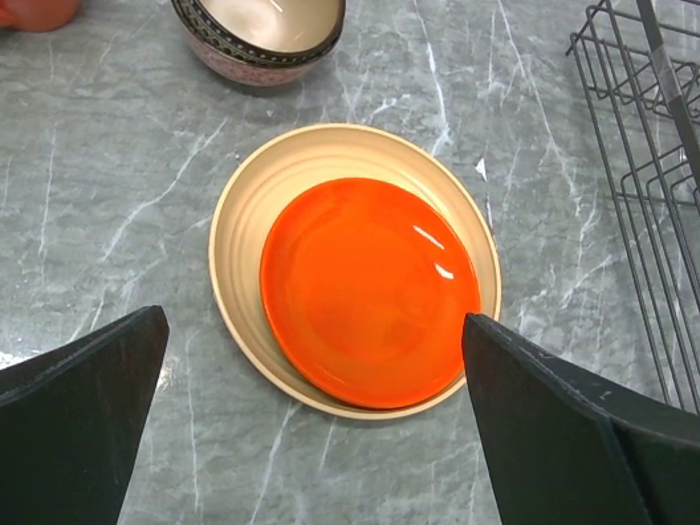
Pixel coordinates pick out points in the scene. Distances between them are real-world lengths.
Question: Checking: how far is pixel (333, 426) from pixel (361, 98)?
Answer: 250mm

Question: Do you think pixel (361, 98) or pixel (329, 496) is closer to the camera?
Answer: pixel (329, 496)

Question: Camera distance of pixel (447, 199)?
Answer: 382mm

Question: Hey, which is nearer the camera, pixel (259, 354) or pixel (145, 338)?
Answer: pixel (145, 338)

Question: Tell me if pixel (178, 334) is beyond 710mm from the camera. Answer yes or no.
Answer: no

Question: In this picture, how far from the camera is pixel (333, 426)?
Answer: 320mm

